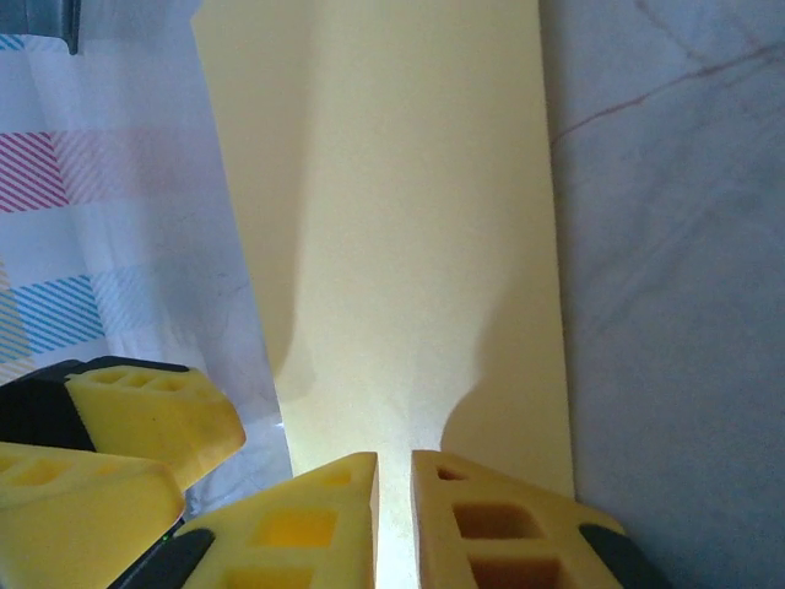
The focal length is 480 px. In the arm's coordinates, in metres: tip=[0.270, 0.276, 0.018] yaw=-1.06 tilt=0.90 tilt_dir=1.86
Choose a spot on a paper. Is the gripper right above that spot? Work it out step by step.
Paper: at (393, 184)
Spot straight below the gripper: (426, 461)
Gap right in the image ≈ -0.005 m
Gap up in the image ≈ 0.056 m
Image right, in the arm's axes = (cos(yaw), sin(yaw)) = (cos(-1.06), sin(-1.06)) = (0.489, -0.872)
Image up, in the arm's axes = (-sin(yaw), cos(yaw)) = (0.872, 0.489)
Move = gap right × image right + gap up × image up = -0.005 × (0.489, -0.872) + 0.056 × (0.872, 0.489) = (0.046, 0.032) m
Goal = tip + move = (0.270, 0.276) + (0.046, 0.032) = (0.316, 0.308) m
Distance to move = √(0.046² + 0.032²) = 0.056 m
Lined up (within 0.02 m)? 0.056 ≥ 0.02, so no
